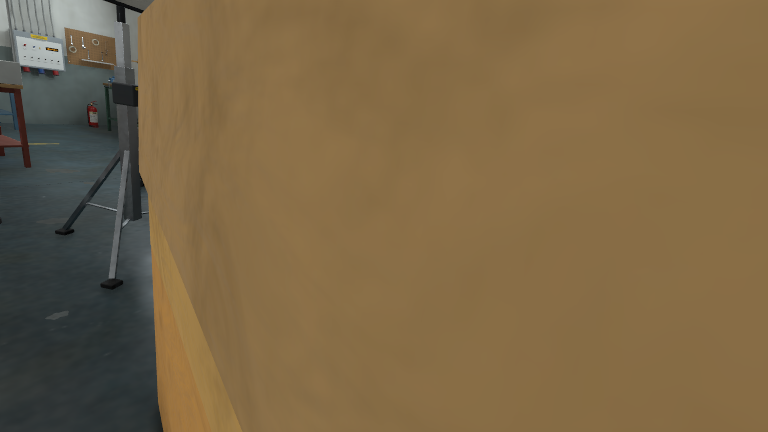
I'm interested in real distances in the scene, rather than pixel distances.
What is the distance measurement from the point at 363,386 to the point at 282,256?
0.354 ft

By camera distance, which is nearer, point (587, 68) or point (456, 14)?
point (587, 68)

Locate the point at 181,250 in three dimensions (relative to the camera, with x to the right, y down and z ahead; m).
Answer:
(-0.314, 0.053, 0.554)

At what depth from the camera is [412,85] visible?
0.138m

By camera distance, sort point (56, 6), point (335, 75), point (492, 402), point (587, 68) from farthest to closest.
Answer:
point (56, 6) > point (335, 75) > point (492, 402) > point (587, 68)

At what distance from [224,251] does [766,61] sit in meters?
0.378

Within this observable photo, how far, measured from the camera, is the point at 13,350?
153.6 cm

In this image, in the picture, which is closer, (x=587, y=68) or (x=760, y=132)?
(x=760, y=132)

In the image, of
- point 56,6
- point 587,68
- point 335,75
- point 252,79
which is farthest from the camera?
point 56,6

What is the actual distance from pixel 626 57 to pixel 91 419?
1.816 m

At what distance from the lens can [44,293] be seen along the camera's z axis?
193.3 centimetres

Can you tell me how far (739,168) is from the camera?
0.068 meters

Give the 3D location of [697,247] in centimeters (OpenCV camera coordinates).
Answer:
(6.4, 0.6, 7.3)

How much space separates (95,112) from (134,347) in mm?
7463

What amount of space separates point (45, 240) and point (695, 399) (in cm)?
341.6

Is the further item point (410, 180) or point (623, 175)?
point (410, 180)

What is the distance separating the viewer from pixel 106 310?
6.152ft

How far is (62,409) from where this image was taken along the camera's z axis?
1312mm

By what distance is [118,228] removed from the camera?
7.115ft

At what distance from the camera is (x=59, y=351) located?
156.8 cm

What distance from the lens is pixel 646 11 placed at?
7.9 cm

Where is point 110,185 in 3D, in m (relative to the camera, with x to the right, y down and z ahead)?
(-2.922, -0.326, 3.820)

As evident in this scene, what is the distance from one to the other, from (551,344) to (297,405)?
0.620ft
